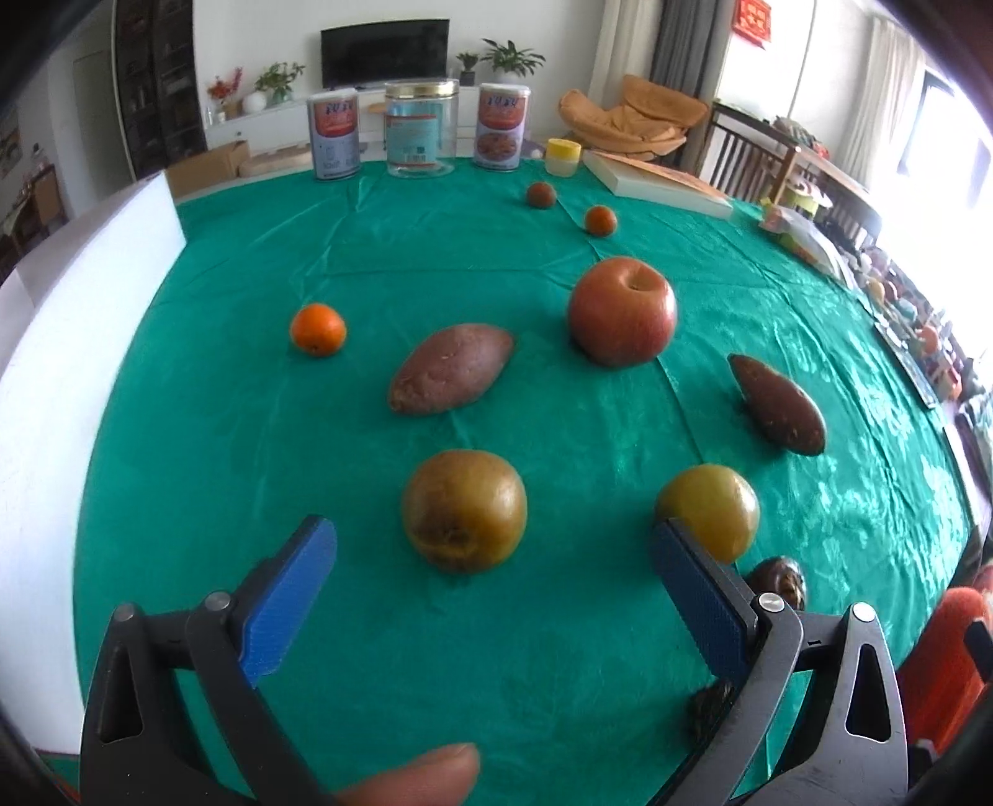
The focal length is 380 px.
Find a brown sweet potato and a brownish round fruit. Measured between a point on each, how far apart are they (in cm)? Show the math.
Brown sweet potato: at (450, 371), depth: about 17.7 cm
Brownish round fruit: at (463, 508), depth: about 12.8 cm
Difference across the image: about 5.2 cm
Depth difference = 17.7 - 12.8 = 4.9 cm
Straight-line distance = sqrt(difference across the image^2 + depth difference^2) = sqrt(5.2^2 + 4.9^2) = 7.1 cm
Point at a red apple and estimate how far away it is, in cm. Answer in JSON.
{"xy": [622, 306], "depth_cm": 19.6}
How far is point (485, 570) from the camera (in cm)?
14.2
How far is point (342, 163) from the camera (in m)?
0.39
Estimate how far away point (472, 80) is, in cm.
193.7
